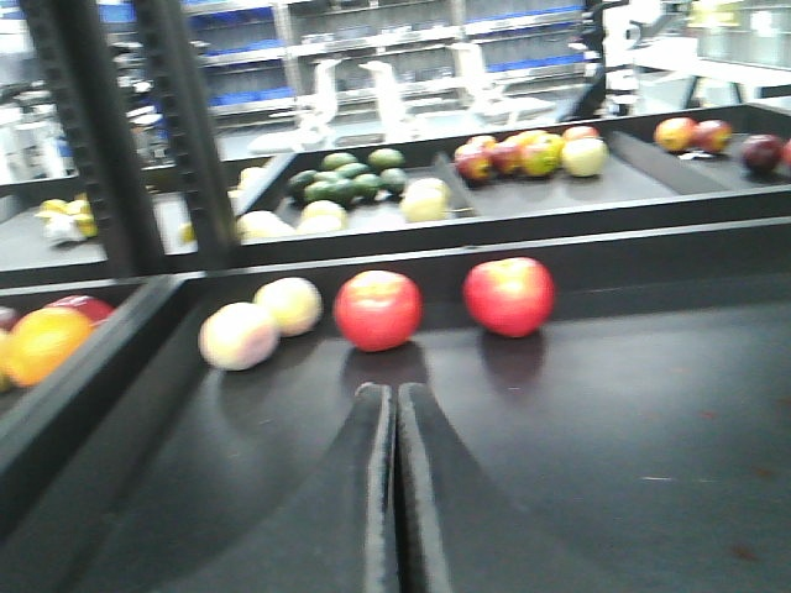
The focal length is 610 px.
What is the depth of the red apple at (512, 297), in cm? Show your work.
Actual span ≈ 10.3 cm
Opposite edges: (466, 305), (554, 291)
Apparent span = √((554 - 466)² + (305 - 291)²) = 89 px
Depth = focal length · actual span / apparent span = 610 · 10.3 / 89 = 70.6 cm
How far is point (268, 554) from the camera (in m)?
0.064
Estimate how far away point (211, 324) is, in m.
0.705
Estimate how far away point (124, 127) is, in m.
0.849
